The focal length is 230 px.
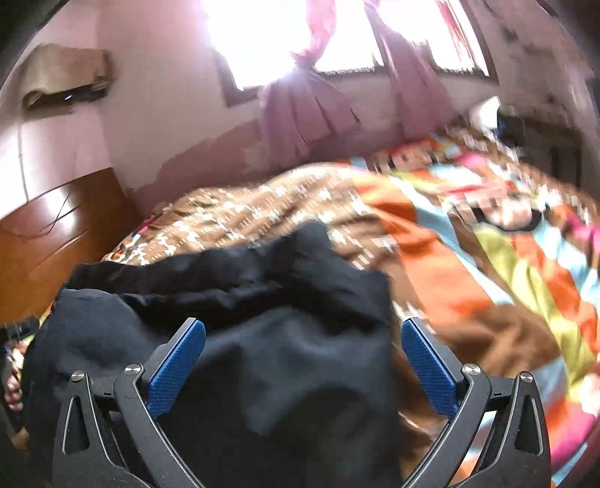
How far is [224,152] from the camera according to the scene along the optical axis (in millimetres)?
1154

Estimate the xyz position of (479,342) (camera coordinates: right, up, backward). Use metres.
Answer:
(0.125, -0.065, -0.121)

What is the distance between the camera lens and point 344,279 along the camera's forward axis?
18.1 cm

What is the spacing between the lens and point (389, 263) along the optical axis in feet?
0.677

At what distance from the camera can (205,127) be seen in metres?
1.085

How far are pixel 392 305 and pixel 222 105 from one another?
1.314m

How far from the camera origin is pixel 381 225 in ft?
0.870

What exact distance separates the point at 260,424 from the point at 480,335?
161mm

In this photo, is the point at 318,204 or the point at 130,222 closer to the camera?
the point at 318,204

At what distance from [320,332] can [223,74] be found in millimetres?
1377

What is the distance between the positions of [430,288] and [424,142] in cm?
113.1

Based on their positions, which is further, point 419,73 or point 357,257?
point 419,73

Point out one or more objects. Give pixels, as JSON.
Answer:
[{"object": "window", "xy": [263, 38]}]

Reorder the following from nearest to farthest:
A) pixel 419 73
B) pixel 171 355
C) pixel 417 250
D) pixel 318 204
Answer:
pixel 171 355
pixel 417 250
pixel 318 204
pixel 419 73

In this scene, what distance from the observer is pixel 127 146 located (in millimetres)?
1086

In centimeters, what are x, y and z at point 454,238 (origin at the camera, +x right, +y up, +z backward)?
(21.9, 2.0, -28.7)

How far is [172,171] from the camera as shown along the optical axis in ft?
3.905

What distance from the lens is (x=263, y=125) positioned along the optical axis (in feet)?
3.392
